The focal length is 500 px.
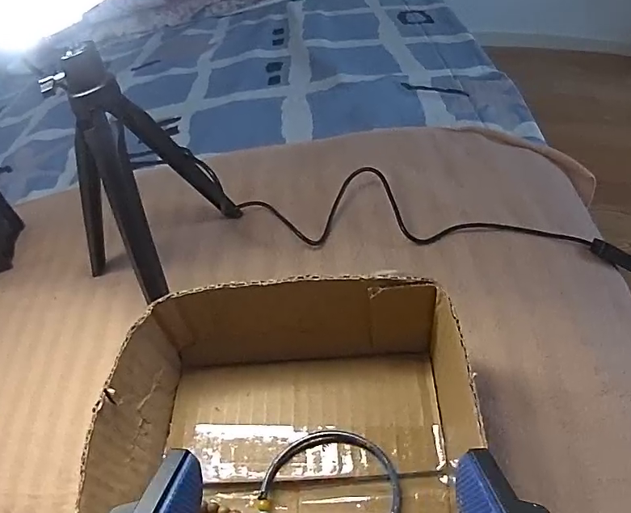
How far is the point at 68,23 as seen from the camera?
0.744 feet

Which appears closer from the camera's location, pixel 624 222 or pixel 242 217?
pixel 242 217

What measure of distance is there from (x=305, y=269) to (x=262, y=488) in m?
0.17

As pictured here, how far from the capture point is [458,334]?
0.726 feet

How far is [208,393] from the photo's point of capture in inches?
11.18

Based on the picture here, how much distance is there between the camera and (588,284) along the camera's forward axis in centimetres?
32.3

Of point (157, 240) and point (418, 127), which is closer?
point (157, 240)

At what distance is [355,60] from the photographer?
661mm

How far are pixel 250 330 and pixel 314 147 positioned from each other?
24.4 cm

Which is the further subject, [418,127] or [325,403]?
[418,127]

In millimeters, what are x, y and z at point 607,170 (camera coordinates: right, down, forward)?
(627, -207, 938)

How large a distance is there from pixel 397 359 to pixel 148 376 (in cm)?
14.4

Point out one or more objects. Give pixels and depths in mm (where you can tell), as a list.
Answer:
- open cardboard box [308,310]: 271 mm
- black tripod [114,181]: 292 mm
- dark bangle [332,500]

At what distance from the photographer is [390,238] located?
1.214 feet

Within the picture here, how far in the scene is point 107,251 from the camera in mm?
414

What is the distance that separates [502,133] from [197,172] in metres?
0.30

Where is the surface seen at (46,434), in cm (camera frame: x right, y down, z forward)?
(-18.5, 11.4, 28.7)

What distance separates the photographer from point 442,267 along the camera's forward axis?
0.34m
